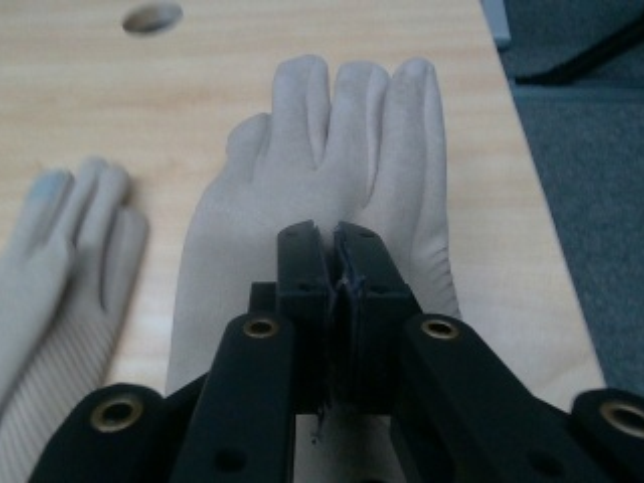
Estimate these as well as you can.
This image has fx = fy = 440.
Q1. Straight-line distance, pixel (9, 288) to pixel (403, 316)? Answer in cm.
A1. 17.5cm

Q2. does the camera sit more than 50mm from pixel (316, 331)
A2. yes

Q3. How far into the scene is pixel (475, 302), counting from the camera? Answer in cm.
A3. 18.9cm

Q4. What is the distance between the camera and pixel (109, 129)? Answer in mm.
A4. 264mm

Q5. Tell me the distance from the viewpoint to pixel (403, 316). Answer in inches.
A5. 2.8in

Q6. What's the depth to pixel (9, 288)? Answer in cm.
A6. 17.1cm

